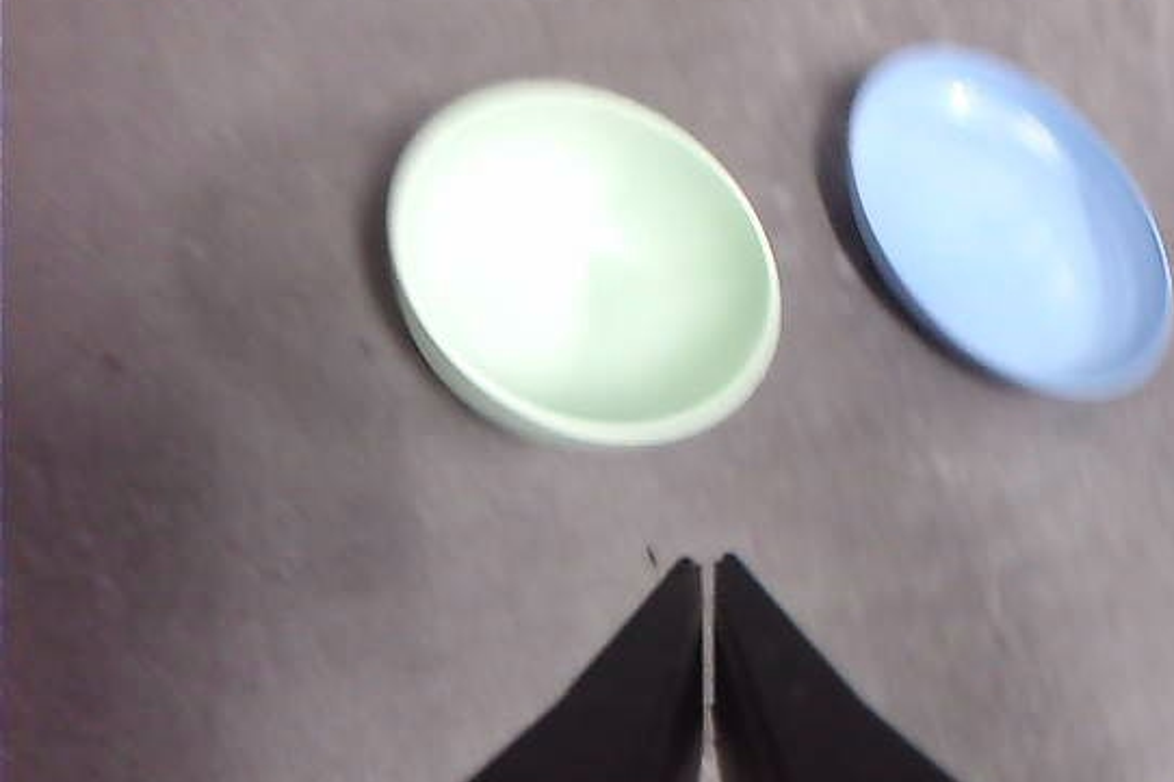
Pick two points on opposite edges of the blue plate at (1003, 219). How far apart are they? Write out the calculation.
Physical size: about 20.1 cm
Edge pixels: (864, 83), (1152, 371)
Size in pixels = sqrt((1152 - 864)^2 + (371 - 83)^2) = 407 px
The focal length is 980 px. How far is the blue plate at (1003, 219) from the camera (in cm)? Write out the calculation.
Distance from the camera = focal length * physical size / size in pixels = 980 * 20.1 / 407 = 48.4 cm
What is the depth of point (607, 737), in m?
0.081
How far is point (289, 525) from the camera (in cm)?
30.2
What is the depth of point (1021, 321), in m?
0.490
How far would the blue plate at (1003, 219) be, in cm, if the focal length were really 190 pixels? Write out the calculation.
Distance from the camera = focal length * physical size / size in pixels = 190 * 20.1 / 407 = 9.4 cm
